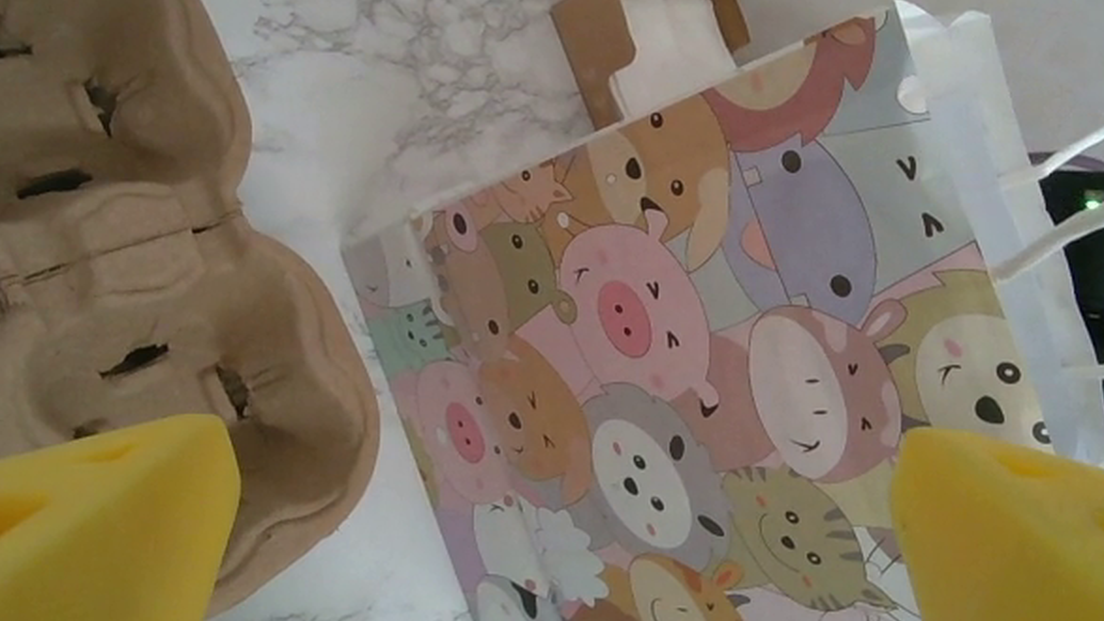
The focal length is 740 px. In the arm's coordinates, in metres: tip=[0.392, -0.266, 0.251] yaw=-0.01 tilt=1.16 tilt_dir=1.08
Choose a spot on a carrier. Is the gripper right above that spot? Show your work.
Carrier: pixel (130, 254)
Spot straight below the gripper: (46, 516)
Gap right in the image ≈ -0.017 m (measured parallel to the ground, though from here the point appears right of the landing spot)
Gap up in the image ≈ 0.067 m
Image right, in the arm's axes = (cos(yaw), sin(yaw)) = (cos(-0.01), sin(-0.01)) = (1.000, -0.010)
Image up, in the arm's axes = (-sin(yaw), cos(yaw)) = (0.010, 1.000)
Move = gap right × image right + gap up × image up = -0.017 × (1.000, -0.010) + 0.067 × (0.010, 1.000) = (-0.016, 0.067) m
Target = tip + move = (0.392, -0.266) + (-0.016, 0.067) = (0.376, -0.199) m
Distance to move = √((-0.016)² + 0.067²) = 0.069 m
Lined up (within 0.02 m)? 0.069 ≥ 0.02, so no
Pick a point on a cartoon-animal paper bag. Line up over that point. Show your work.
Cartoon-animal paper bag: pixel (711, 349)
Spot straight below the gripper: (46, 516)
Gap right in the image ≈ 0.120 m
Gap up in the image ≈ 0.049 m
Image right, in the arm's axes = (cos(yaw), sin(yaw)) = (cos(-0.01), sin(-0.01)) = (1.000, -0.010)
Image up, in the arm's axes = (-sin(yaw), cos(yaw)) = (0.010, 1.000)
Move = gap right × image right + gap up × image up = 0.120 × (1.000, -0.010) + 0.049 × (0.010, 1.000) = (0.120, 0.048) m
Target = tip + move = (0.392, -0.266) + (0.120, 0.048) = (0.512, -0.218) m
Distance to move = √(0.120² + 0.048²) = 0.129 m
Lined up to begin with (within 0.02 m)? 0.129 ≥ 0.02, so no
